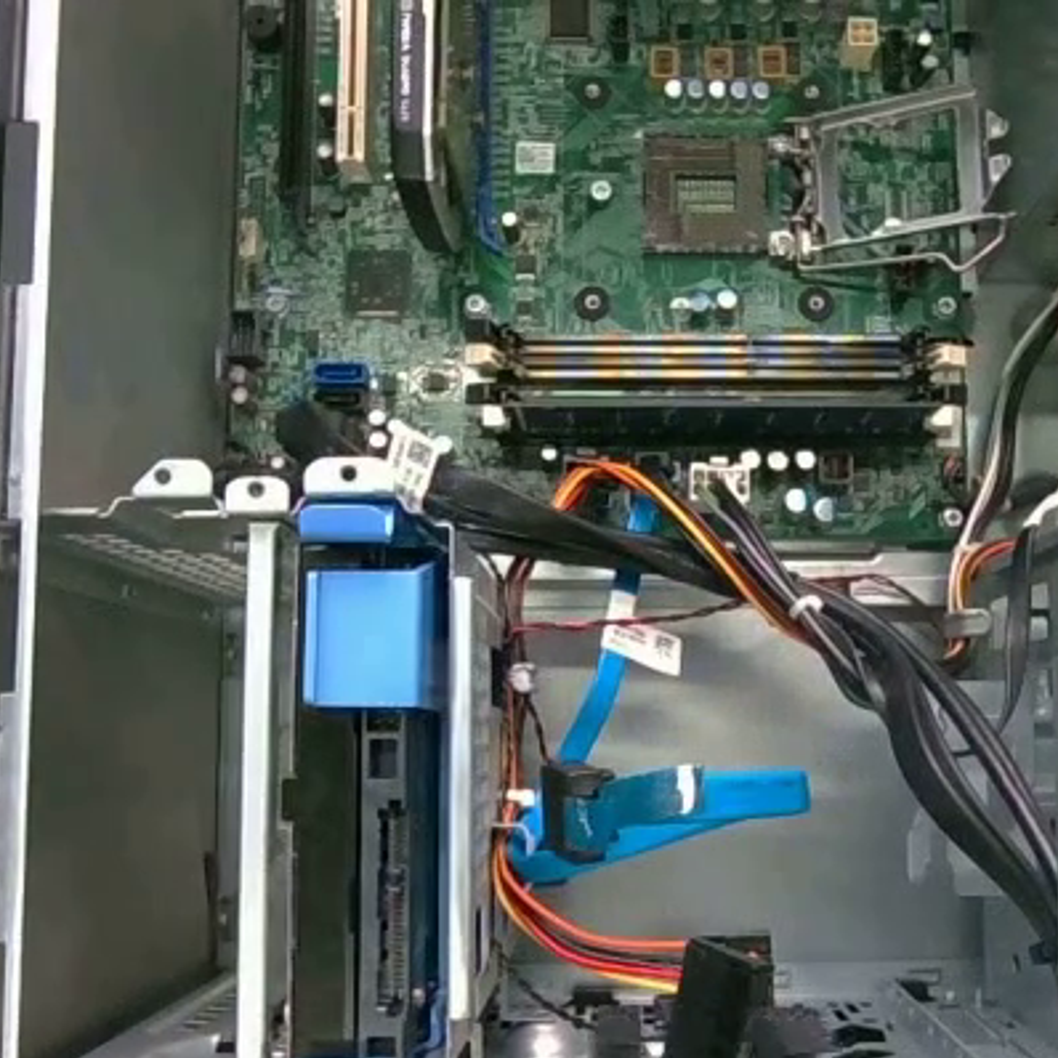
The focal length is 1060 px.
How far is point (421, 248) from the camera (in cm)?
35.3
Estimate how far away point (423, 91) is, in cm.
28.5
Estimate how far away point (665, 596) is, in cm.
31.8
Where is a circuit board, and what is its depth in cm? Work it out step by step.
Pixel: (607, 105)
Endpoints: (238, 258), (950, 273)
Apparent size = √((950 - 238)² + (273 - 258)²) = 712 px
True size ≈ 23.8 cm
Distance from the camera = focal length · true size / apparent size = 1060 · 23.8 / 712 = 35.4 cm
